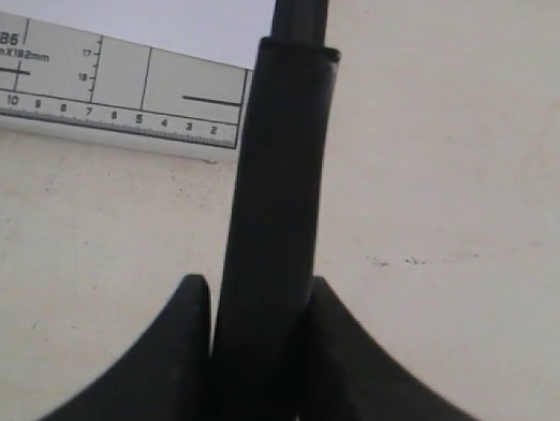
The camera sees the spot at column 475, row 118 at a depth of 26.1 cm.
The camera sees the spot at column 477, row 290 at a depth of 25.9 cm.
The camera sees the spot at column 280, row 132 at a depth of 8.9 cm.
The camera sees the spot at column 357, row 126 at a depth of 25.6 cm.
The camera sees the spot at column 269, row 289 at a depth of 9.2 cm.
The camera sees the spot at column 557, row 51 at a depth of 26.6 cm.
